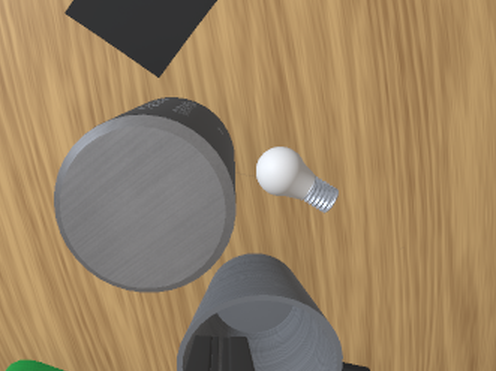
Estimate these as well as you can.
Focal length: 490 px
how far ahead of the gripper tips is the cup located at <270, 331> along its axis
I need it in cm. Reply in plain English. Only counting the approach direction, the cup located at <270, 331> is forward of the fingertip plane by 14.3 cm.
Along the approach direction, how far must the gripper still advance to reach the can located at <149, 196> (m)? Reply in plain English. Depth-wise, along the approach, the can located at <149, 196> lies in front of the fingers by 0.044 m.
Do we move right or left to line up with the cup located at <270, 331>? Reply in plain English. Measured against the claw, the cup located at <270, 331> lies right.
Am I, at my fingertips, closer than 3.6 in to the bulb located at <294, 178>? nope
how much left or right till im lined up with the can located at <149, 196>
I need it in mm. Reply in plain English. I need to move sideways to line up with the can located at <149, 196>, and the move is 28 mm left.
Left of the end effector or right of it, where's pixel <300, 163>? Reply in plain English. The side of the gripper that pixel <300, 163> is on is the right.
